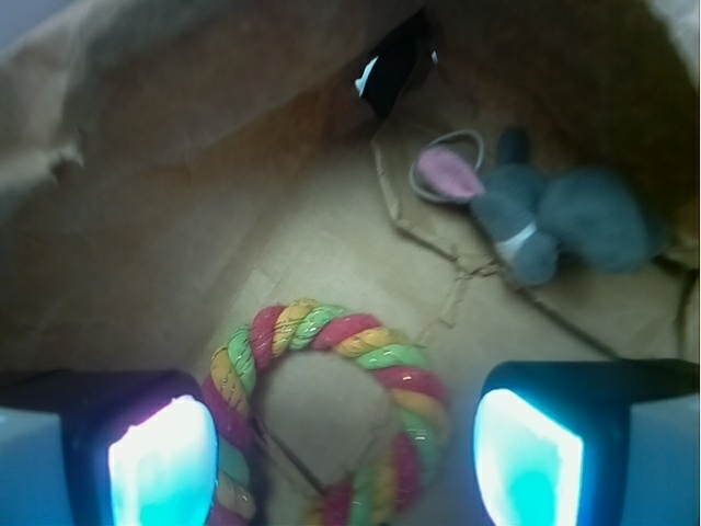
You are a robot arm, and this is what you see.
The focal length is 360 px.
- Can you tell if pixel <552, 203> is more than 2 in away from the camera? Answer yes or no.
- yes
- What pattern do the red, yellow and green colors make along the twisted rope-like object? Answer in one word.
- Stripes
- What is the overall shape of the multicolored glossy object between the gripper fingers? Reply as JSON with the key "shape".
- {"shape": "curved loop"}
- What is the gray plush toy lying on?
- The gray plush toy is lying on creased brown paper.
